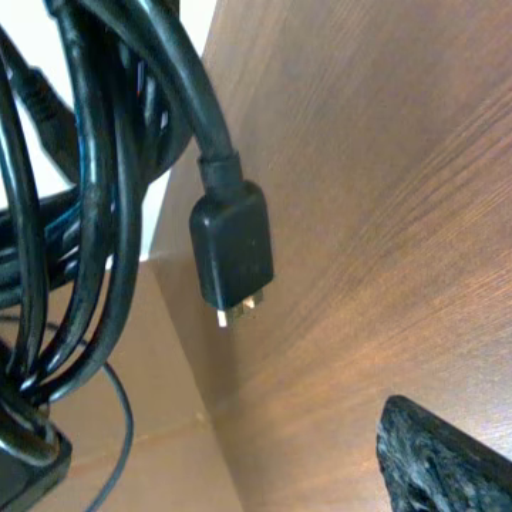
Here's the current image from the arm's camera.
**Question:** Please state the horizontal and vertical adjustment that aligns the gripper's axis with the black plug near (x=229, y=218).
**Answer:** Right: 0.9 cm; up: 3.3 cm.

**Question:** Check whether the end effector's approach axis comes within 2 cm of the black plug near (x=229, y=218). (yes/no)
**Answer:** No.

